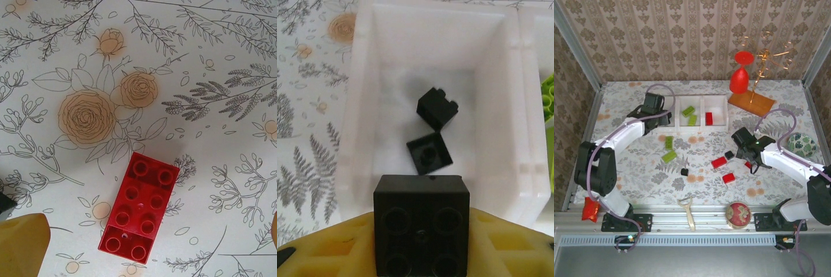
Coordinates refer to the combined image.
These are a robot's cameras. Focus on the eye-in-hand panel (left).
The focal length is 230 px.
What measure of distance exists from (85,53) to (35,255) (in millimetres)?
128

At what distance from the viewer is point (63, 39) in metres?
0.162

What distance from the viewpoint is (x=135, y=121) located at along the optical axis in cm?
16.1

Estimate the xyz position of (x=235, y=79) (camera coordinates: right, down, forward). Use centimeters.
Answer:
(7.3, -4.5, 16.4)

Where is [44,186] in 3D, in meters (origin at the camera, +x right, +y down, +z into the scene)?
(-0.064, 0.033, 0.158)

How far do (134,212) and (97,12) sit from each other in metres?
0.141

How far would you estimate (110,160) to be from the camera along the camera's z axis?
16.0 centimetres

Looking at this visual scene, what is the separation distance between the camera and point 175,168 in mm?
141

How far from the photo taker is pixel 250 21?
6.52 inches

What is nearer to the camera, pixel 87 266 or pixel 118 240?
pixel 118 240

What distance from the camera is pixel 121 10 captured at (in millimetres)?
164

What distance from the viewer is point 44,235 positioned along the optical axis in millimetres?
95

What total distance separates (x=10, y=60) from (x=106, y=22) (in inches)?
2.81

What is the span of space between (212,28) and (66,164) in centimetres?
14.6

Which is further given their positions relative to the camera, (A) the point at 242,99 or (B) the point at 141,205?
(A) the point at 242,99

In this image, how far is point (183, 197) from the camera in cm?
15.9

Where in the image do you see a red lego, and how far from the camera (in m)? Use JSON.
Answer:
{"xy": [139, 208], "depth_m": 0.139}
